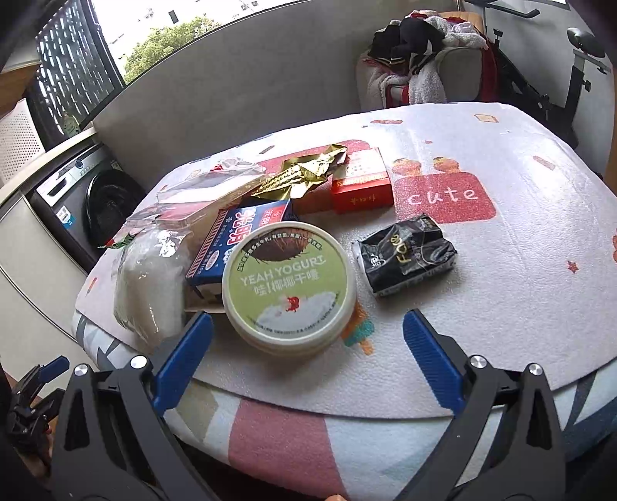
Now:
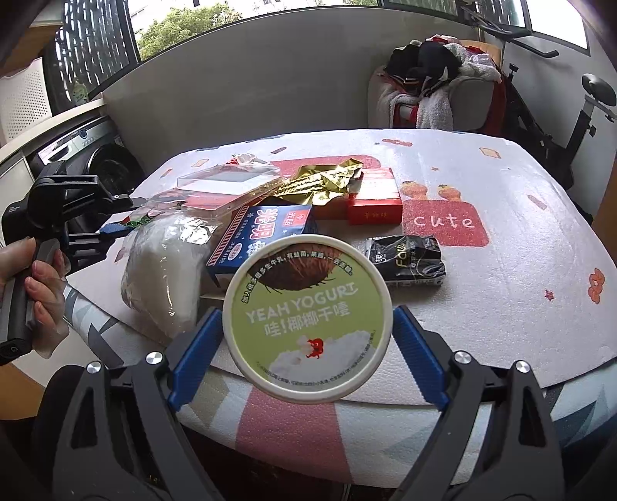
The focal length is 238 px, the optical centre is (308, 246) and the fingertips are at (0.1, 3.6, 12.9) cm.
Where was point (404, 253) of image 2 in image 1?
[403, 246]
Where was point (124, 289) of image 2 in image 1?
[115, 310]
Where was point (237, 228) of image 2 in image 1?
[216, 235]
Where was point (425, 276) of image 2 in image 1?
[436, 263]
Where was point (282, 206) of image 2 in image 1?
[261, 205]
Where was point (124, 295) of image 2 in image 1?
[116, 315]
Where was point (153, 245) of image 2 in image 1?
[131, 263]
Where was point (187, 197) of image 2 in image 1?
[164, 210]
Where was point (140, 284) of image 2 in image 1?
[125, 304]
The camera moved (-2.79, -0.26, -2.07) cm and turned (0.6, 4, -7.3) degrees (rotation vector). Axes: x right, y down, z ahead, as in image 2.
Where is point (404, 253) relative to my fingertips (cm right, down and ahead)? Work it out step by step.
In image 1: (403, 246)
Lens distortion: too large to triangulate
Depth by eye ≈ 17.8 cm
Right of the camera ≈ 7.6 cm
Down from the camera ≈ 0.5 cm
Offset = (right, down, depth) − fingertips = (7.6, 0.5, 17.8) − (0.1, 3.6, 12.9) = (7.5, -3.1, 4.9) cm
Between the fingers? no
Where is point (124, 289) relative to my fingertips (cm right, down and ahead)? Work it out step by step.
In image 1: (115, 310)
Lens distortion: too large to triangulate
Depth by eye ≈ 17.3 cm
Right of the camera ≈ -17.6 cm
Down from the camera ≈ 4.1 cm
Offset = (right, down, depth) − fingertips = (-17.6, 4.1, 17.3) − (0.1, 3.6, 12.9) = (-17.7, 0.5, 4.4) cm
Between the fingers? no
